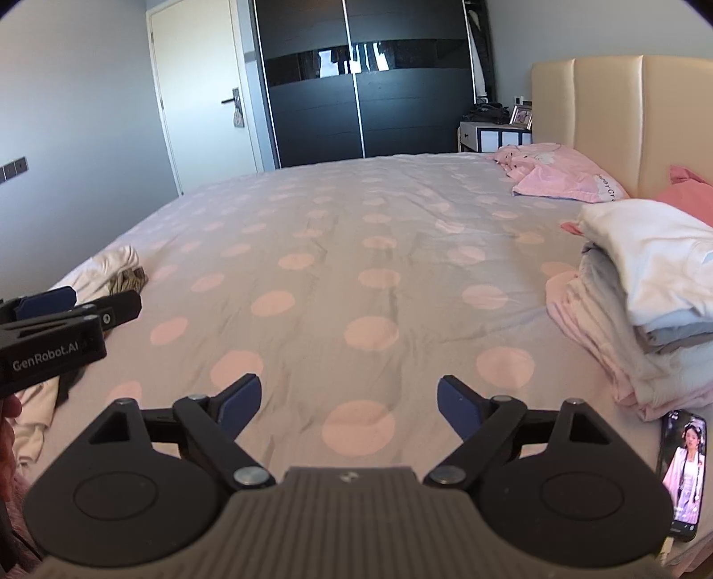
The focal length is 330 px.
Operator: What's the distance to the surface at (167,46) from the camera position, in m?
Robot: About 1.682 m.
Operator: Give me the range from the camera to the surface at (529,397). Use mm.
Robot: About 295 mm.
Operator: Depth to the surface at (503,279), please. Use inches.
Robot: About 18.9 in.
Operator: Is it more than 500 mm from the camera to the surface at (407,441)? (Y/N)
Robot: N.
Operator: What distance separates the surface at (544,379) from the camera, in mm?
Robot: About 311 mm.
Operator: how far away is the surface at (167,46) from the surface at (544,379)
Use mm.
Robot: About 2987 mm.
